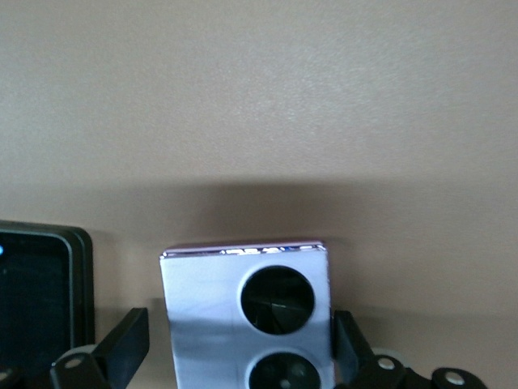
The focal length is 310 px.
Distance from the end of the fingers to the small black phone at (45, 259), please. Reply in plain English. About 99mm.
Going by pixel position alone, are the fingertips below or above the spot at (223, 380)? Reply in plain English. The fingertips appear above the spot at (223, 380) in the frame.
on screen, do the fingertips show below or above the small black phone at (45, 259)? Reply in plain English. In the photo, the fingertips are below the small black phone at (45, 259).
